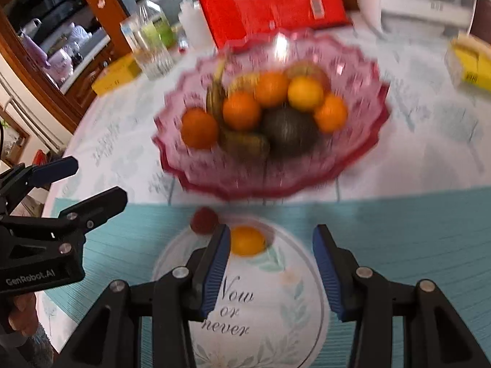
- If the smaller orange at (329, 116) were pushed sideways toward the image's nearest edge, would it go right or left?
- Right.
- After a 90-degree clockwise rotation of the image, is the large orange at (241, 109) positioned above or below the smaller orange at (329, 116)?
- Above.
